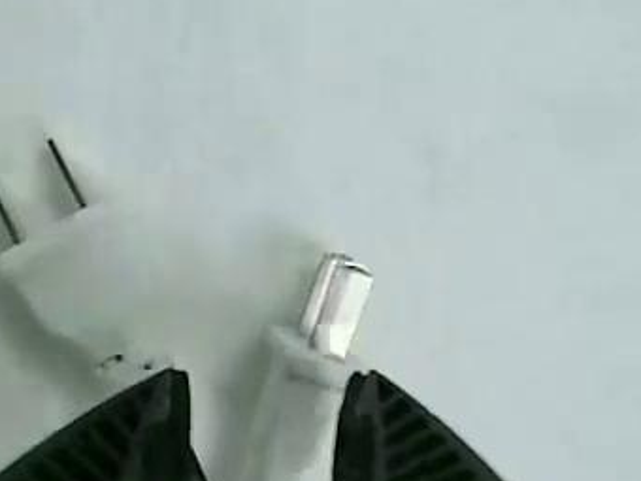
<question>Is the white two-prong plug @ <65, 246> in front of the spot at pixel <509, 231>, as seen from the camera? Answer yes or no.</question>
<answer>yes</answer>
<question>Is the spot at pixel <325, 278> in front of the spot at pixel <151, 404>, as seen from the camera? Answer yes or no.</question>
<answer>no</answer>
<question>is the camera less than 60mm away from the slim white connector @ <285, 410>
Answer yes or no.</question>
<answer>no</answer>
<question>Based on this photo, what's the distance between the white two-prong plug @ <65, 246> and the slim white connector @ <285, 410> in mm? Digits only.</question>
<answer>48</answer>
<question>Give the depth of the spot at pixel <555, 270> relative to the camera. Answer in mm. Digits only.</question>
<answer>168</answer>
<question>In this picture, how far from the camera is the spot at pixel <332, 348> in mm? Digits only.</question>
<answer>150</answer>
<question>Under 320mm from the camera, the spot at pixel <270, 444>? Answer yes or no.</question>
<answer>yes</answer>
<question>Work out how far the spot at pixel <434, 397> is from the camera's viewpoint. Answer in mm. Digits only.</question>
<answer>165</answer>
